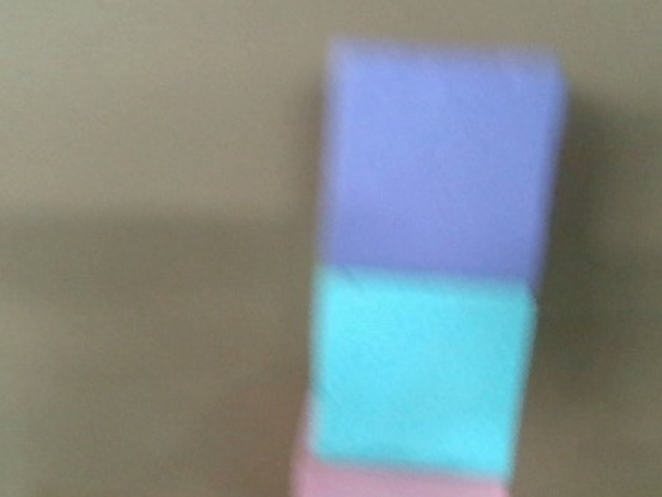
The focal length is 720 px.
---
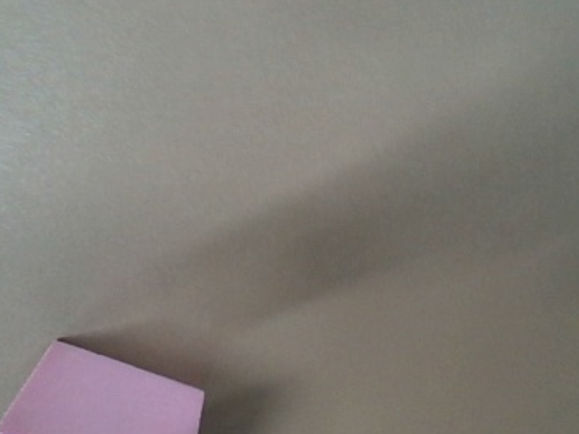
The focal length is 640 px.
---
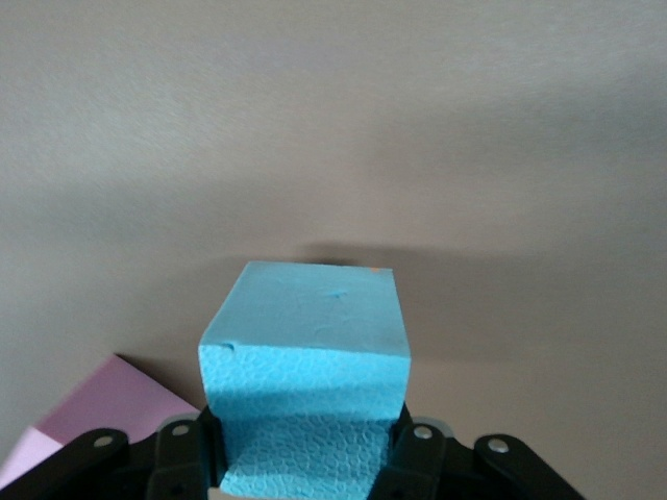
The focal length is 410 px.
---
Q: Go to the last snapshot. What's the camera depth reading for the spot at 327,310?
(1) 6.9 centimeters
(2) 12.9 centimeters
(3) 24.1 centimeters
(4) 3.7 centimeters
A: 2
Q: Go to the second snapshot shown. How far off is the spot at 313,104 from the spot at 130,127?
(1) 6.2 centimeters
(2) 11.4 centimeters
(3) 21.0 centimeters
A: 1
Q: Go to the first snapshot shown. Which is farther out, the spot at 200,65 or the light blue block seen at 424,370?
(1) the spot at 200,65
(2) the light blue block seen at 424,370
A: 1
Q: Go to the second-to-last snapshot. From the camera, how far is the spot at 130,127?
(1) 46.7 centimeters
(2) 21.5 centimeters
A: 2
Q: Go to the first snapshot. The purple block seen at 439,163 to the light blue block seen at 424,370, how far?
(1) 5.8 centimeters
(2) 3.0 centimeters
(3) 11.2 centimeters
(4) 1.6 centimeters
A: 1
